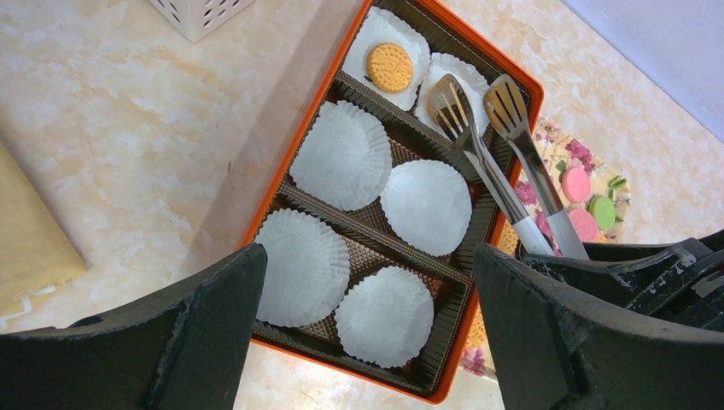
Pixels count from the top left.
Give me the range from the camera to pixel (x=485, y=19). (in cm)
43.0cm.
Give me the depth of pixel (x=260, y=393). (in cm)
30.0cm.
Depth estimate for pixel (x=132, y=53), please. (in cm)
28.5cm.
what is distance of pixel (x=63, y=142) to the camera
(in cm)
26.3cm.
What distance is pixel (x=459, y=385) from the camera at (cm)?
37.4cm.
